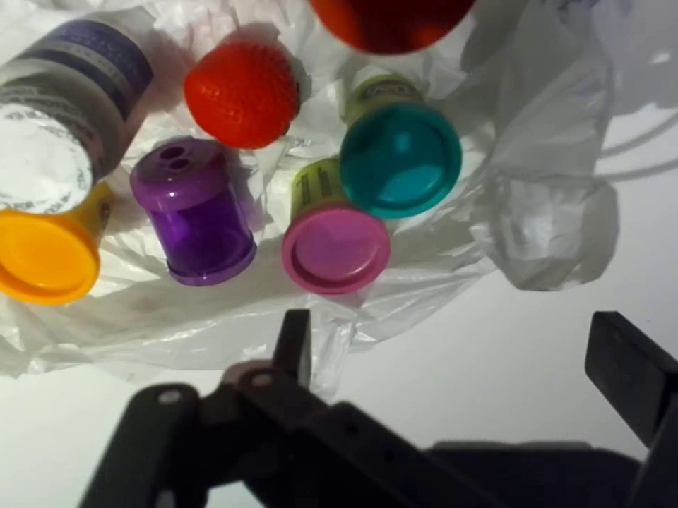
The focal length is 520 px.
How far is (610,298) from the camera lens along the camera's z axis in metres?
0.366

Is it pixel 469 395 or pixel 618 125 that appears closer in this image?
pixel 618 125

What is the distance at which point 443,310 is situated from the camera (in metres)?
0.359

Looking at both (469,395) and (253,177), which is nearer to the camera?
(253,177)

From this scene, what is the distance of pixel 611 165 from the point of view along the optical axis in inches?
11.44

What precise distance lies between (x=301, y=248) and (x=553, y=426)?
36.7cm

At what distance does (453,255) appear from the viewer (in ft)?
0.788

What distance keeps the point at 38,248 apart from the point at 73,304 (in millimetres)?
71

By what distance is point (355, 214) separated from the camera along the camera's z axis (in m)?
0.222

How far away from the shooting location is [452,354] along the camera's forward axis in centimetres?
39.6

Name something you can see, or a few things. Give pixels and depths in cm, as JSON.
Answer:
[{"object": "purple sharpener", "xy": [196, 219], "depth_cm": 24.0}, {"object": "white-topped bottle", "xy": [30, 155], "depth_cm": 16.5}, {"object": "pink-lidded tub", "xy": [336, 250], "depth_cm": 23.2}, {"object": "orange-lidded tub", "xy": [37, 257], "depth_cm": 23.4}, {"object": "teal-lidded tub", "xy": [401, 161], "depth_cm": 21.0}]

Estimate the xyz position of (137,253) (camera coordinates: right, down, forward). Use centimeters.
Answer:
(-11.4, 0.0, 29.6)

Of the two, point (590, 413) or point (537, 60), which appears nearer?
point (537, 60)

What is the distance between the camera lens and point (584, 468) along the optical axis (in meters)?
0.089

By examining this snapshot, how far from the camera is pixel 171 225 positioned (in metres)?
0.239

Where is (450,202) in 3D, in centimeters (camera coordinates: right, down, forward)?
(5.3, -2.5, 24.7)

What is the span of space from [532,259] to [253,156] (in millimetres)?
140

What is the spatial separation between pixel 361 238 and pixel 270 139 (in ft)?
0.188
